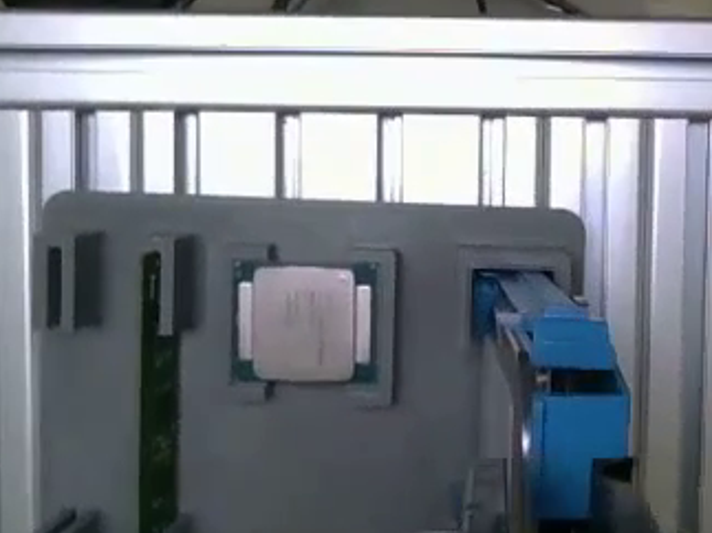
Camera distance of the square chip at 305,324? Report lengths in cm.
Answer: Roughly 32.3 cm.
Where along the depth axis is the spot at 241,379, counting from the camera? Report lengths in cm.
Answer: Roughly 33.5 cm.
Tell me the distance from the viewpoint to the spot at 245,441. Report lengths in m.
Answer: Roughly 0.345 m.
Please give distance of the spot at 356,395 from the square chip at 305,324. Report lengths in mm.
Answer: Roughly 33 mm.
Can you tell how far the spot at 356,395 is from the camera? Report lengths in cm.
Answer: Roughly 32.9 cm.
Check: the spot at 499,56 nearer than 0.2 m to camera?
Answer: No.
